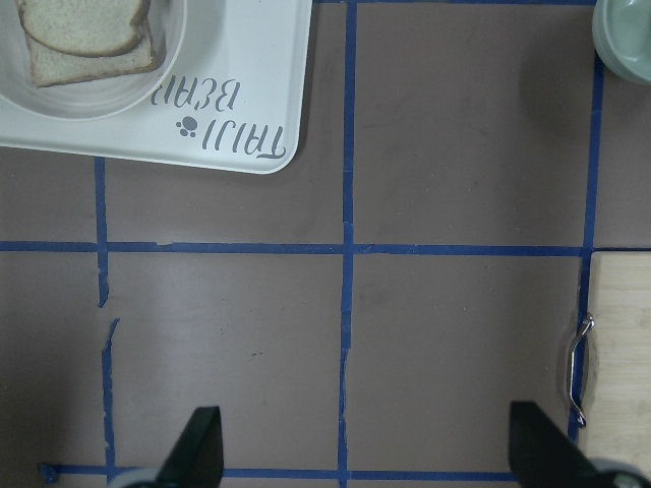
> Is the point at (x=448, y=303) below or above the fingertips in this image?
above
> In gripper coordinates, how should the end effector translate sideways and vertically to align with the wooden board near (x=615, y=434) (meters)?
0.279 m right, 0.164 m down
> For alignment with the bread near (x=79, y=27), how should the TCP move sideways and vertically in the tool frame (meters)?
0.237 m left, 0.228 m up
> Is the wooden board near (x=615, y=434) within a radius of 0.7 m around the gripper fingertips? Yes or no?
yes
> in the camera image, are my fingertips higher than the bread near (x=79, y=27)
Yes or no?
no
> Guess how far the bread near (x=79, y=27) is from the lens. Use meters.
about 0.422 m
